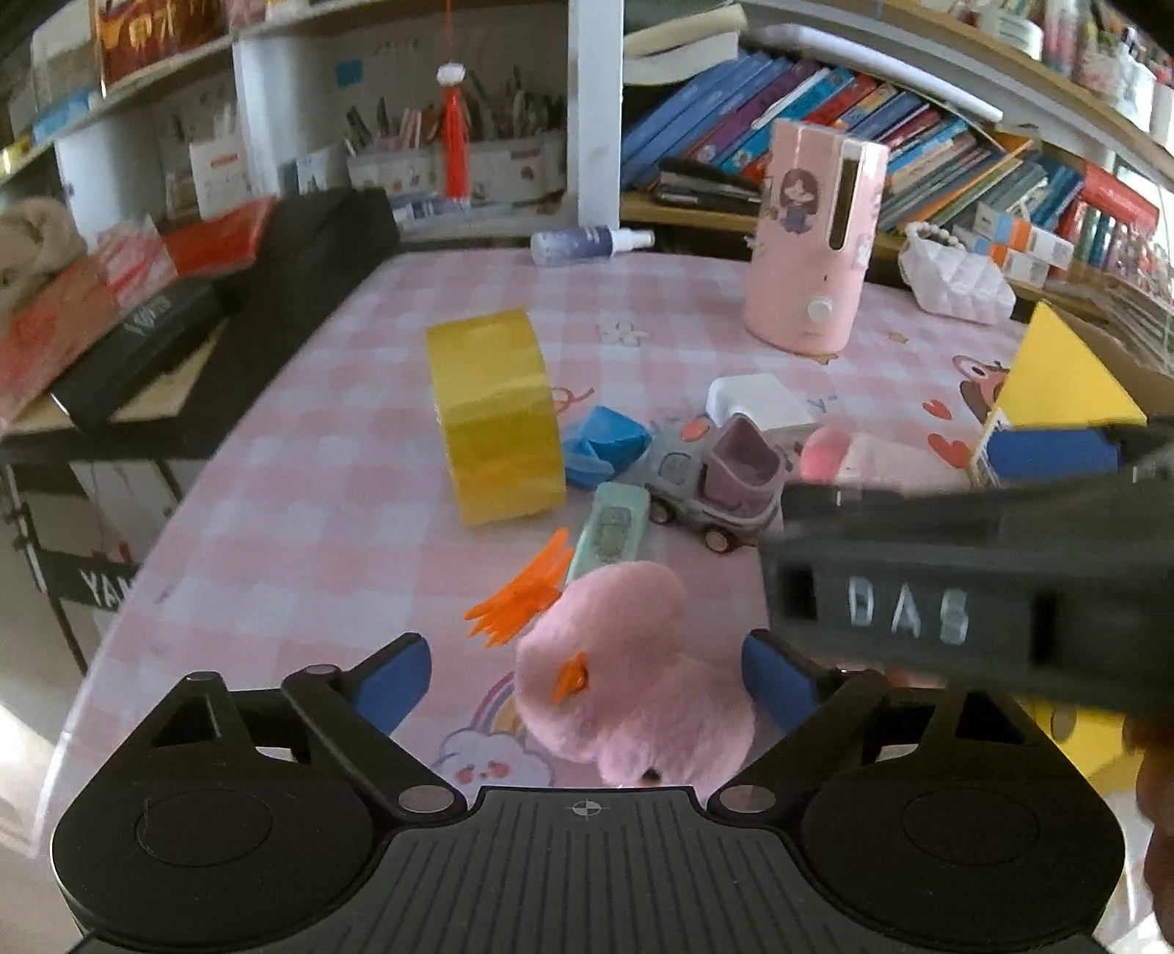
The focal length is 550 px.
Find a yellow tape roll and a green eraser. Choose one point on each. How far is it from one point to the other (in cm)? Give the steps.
Yellow tape roll: pixel (496, 419), depth ≈ 19.7 cm
Green eraser: pixel (613, 533), depth ≈ 22.0 cm
Difference across the image ≈ 6.1 cm
Depth difference = 22.0 - 19.7 = 2.3 cm
Distance = sqrt(difference across the image^2 + depth difference^2) = sqrt(6.1^2 + 2.3^2) = 6.5 cm
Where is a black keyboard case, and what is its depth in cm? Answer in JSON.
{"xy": [141, 345], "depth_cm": 29.6}
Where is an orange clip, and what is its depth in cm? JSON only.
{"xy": [525, 599], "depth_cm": 16.7}
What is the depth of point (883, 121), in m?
0.44
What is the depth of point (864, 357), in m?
0.38
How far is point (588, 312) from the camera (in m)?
0.40
